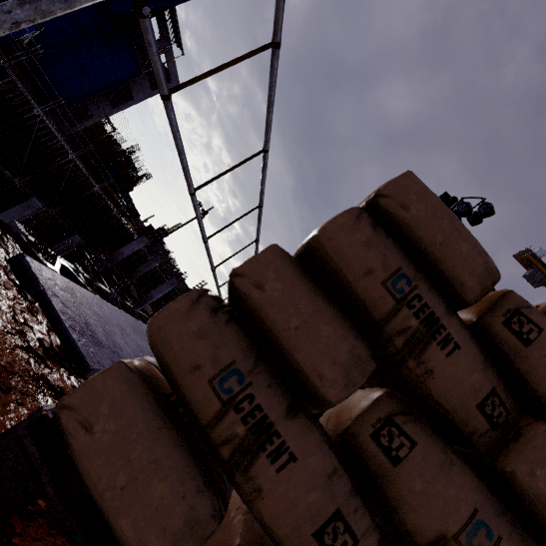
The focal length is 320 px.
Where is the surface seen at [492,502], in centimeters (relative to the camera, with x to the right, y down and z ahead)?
(42, 43, 61)

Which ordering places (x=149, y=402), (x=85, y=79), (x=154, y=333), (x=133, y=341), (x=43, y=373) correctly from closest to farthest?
1. (x=149, y=402)
2. (x=154, y=333)
3. (x=43, y=373)
4. (x=133, y=341)
5. (x=85, y=79)

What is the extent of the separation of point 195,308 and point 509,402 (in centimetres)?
70

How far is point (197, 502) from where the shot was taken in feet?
1.83

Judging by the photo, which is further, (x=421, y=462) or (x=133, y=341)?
(x=133, y=341)

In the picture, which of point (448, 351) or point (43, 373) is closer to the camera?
point (448, 351)

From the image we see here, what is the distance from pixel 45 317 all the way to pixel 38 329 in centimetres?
13

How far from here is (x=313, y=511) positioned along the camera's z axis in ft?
1.85

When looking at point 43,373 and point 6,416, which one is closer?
point 6,416

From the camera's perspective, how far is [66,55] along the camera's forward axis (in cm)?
2154

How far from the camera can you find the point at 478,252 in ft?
2.51

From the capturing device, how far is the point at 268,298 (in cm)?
68

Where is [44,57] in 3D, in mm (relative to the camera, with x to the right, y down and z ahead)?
(-15018, -14175, 20829)

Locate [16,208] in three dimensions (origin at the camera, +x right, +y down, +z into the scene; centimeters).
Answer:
(-1480, -375, 1838)

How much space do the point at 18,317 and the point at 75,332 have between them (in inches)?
10.6

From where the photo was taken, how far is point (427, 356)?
67 centimetres

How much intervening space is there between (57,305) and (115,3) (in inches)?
1089

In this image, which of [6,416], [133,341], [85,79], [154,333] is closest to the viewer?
[154,333]

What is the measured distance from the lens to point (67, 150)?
21753 millimetres

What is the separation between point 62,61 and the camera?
21.7 metres

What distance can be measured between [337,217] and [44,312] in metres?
1.24

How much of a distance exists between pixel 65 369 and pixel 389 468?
1113 millimetres

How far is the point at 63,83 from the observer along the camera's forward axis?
22819 millimetres
